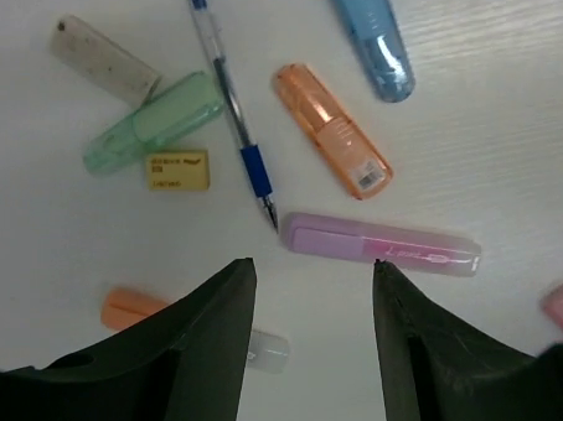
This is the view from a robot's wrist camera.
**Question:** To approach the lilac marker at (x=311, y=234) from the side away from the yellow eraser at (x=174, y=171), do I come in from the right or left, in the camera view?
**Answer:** Right

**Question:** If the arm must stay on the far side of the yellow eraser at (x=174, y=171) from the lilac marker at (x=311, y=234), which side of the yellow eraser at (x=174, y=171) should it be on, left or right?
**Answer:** Left

